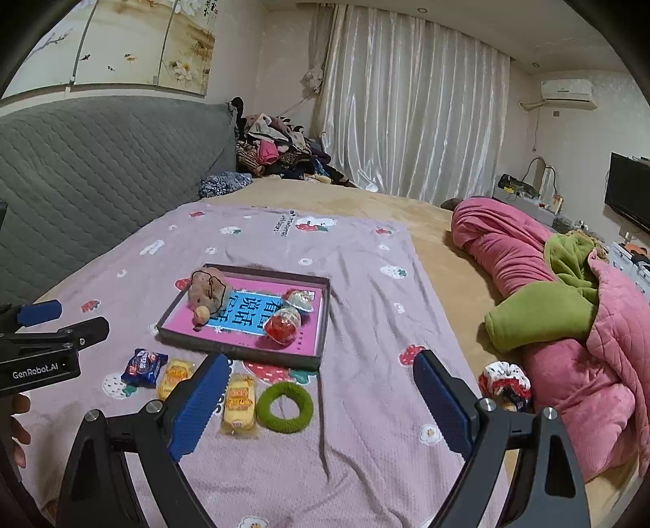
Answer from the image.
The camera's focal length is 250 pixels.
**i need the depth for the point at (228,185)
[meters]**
Somewhere near 1.264 m.

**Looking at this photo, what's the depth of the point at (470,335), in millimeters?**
That's 488 mm.

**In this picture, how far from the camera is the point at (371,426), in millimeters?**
Its depth is about 297 mm.

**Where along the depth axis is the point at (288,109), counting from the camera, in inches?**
Roughly 87.7 in from the viewpoint.

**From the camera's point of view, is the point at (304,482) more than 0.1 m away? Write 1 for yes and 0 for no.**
1

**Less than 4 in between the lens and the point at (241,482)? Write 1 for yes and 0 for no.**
0

